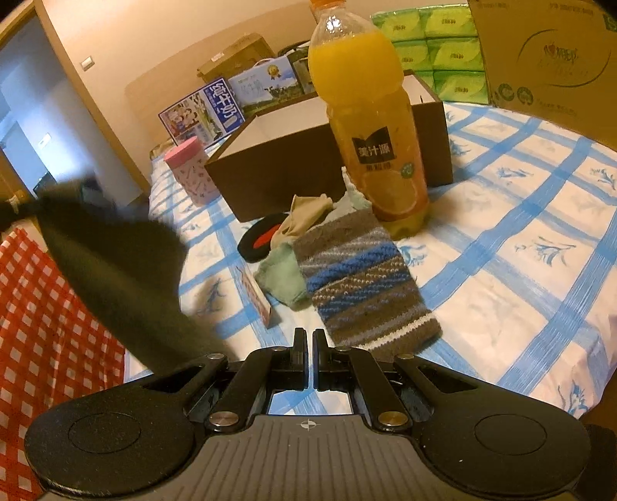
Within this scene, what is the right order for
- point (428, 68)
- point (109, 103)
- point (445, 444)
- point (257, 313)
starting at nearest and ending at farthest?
point (445, 444) → point (257, 313) → point (428, 68) → point (109, 103)

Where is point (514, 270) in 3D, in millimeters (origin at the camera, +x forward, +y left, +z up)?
(227, -199, -4)

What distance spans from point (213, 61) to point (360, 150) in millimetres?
1605

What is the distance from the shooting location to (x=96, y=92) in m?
1.195

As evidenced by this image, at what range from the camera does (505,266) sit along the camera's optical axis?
234mm

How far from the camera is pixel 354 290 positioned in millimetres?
253

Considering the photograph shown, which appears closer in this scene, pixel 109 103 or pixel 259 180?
pixel 259 180

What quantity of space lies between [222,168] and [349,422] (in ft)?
1.320

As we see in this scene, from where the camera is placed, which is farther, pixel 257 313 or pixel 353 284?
pixel 257 313

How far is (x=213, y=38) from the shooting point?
1.303 metres

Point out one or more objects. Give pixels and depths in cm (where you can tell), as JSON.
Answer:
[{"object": "pale green sock", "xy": [282, 278], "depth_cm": 30.5}, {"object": "big cardboard box", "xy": [548, 58]}, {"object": "red checked cloth", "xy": [42, 308]}, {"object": "striped knit sock", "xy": [363, 278], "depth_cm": 25.5}, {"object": "open brown box", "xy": [285, 170], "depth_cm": 37.8}, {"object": "pink-lidded canister", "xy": [189, 170], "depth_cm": 54.0}]

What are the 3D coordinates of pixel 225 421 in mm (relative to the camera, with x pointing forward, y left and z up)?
(60, 20, -37)

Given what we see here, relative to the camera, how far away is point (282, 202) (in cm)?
42.5

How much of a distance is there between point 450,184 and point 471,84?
0.371m

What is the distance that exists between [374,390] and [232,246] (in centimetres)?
39.1

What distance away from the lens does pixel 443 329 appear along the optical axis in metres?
0.224

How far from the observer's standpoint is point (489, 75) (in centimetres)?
42.5

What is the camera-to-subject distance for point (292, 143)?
1.139 ft
